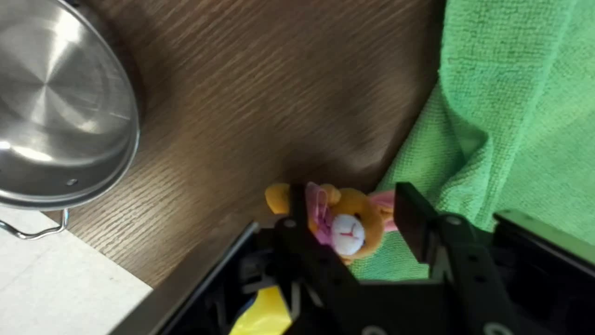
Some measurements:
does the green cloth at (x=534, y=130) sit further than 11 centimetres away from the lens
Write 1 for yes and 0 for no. 1
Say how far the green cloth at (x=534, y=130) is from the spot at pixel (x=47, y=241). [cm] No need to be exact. 27 centimetres.
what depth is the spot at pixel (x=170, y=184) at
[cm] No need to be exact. 19 centimetres.
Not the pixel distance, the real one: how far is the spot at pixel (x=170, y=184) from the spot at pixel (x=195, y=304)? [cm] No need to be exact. 11 centimetres.
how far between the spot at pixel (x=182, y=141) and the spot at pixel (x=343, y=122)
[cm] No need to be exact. 8 centimetres.
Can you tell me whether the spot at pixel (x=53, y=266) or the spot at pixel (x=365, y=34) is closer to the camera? The spot at pixel (x=365, y=34).
